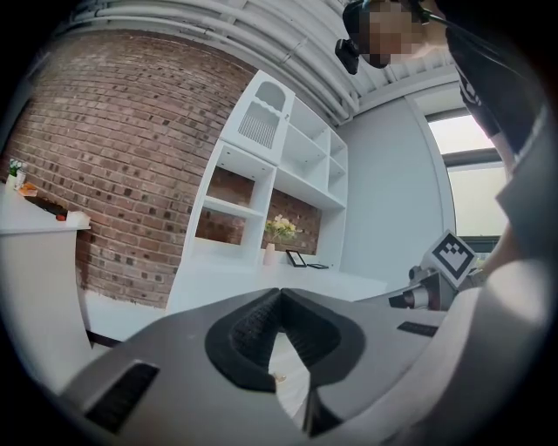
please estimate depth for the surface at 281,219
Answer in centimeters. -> 77.6 centimeters.
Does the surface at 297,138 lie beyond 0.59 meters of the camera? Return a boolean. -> True
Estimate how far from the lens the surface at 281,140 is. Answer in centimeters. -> 61.0 centimeters.
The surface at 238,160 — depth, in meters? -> 0.578 meters.
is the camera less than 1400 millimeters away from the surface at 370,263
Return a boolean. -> True
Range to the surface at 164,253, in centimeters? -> 56.1 centimeters.
